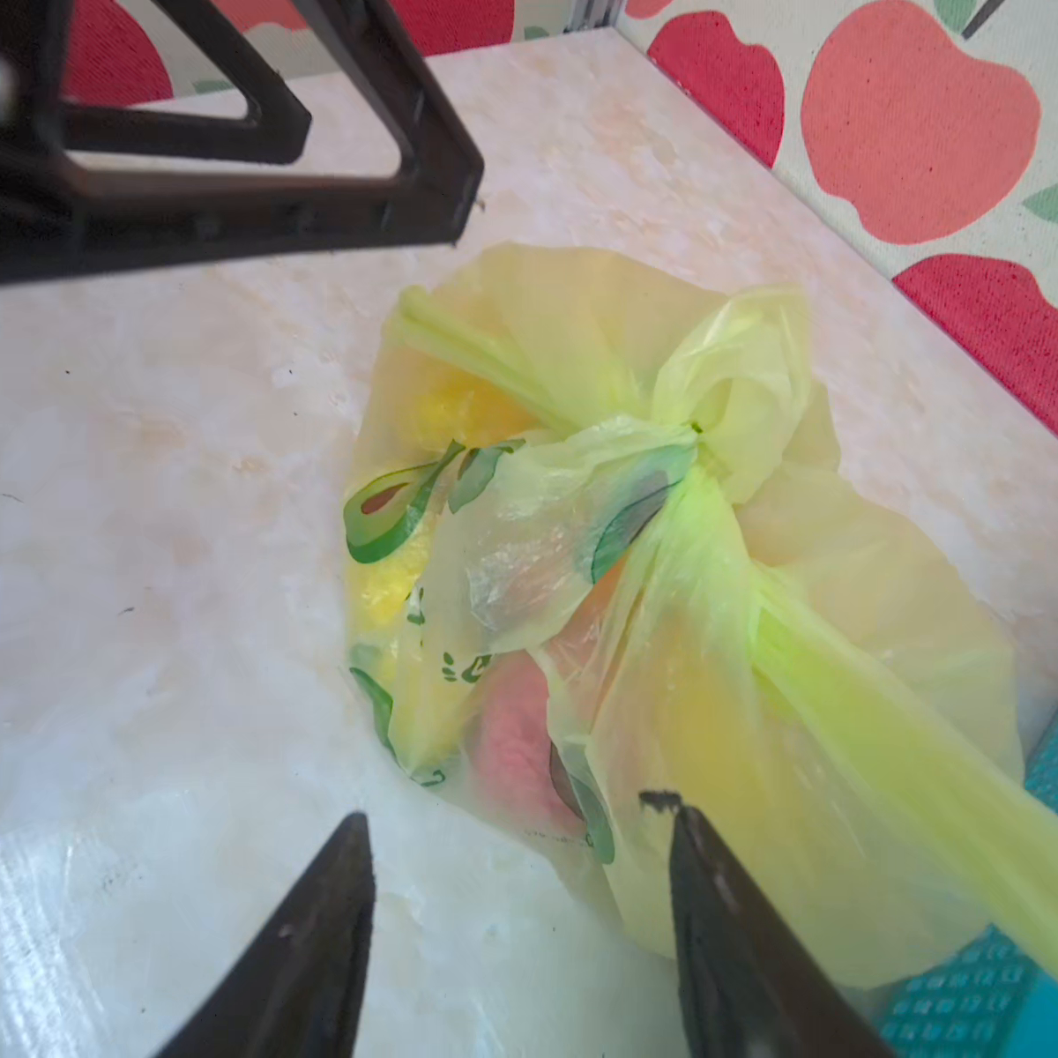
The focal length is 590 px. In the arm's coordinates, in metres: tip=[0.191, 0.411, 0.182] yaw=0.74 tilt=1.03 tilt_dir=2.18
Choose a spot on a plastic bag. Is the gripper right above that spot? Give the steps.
Plastic bag: pixel (579, 549)
Going straight down, the gripper lands at: (427, 869)
Offset right in the picture ≈ 0.027 m
Offset up in the picture ≈ 0.068 m
Picture right, in the arm's axes = (cos(yaw), sin(yaw)) = (cos(0.74), sin(0.74)) = (0.738, 0.674)
Picture up, in the arm's axes = (-sin(yaw), cos(yaw)) = (-0.674, 0.738)
Move = offset right · picture right + offset up · picture up = 0.027 · (0.738, 0.674) + 0.068 · (-0.674, 0.738) = (-0.026, 0.068) m
New position = tip + move = (0.191, 0.411) + (-0.026, 0.068) = (0.165, 0.479) m
Distance to move = √((-0.026)² + 0.068²) = 0.073 m
Lined up (within 0.02 m)? 0.073 ≥ 0.02, so no
